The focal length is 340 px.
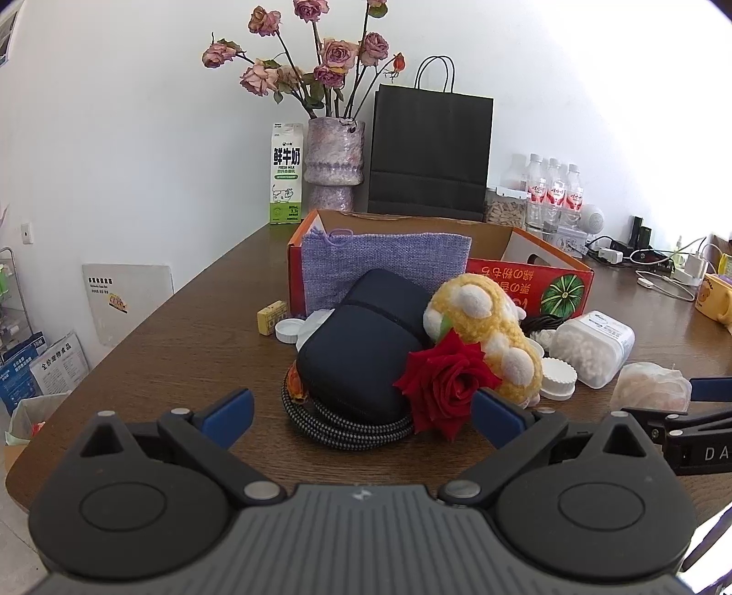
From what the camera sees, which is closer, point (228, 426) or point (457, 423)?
point (228, 426)

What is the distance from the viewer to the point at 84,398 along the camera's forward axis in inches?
7.32

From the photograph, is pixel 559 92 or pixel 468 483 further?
pixel 559 92

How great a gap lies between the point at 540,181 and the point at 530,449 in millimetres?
847

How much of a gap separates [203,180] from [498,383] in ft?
2.865

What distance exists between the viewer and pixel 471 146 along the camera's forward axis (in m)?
0.642

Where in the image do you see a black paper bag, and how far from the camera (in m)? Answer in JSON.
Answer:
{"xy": [430, 156], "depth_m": 0.665}

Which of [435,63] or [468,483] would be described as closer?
[468,483]

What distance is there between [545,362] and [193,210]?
2.942ft

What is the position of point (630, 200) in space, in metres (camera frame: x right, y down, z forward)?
(0.803, -0.316, 0.757)

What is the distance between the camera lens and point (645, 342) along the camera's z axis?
0.322m

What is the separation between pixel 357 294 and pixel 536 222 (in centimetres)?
61.7

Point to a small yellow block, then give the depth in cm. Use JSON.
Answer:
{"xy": [272, 314], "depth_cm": 29.4}

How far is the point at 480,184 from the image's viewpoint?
0.671 m

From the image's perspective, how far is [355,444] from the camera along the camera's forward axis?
180 millimetres

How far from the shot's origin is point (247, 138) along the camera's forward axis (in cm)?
75.0

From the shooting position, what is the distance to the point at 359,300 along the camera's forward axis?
0.240 metres

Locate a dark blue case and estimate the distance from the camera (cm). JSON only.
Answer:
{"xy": [366, 348], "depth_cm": 20.4}

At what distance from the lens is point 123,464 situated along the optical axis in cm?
5.5

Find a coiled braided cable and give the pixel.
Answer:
(339,424)

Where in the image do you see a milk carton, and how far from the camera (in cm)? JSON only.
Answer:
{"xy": [287, 174], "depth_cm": 70.2}

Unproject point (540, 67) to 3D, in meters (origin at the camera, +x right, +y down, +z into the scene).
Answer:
(0.458, -0.619, 0.635)

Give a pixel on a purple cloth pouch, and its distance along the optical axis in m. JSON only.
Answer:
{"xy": [384, 266], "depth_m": 0.290}
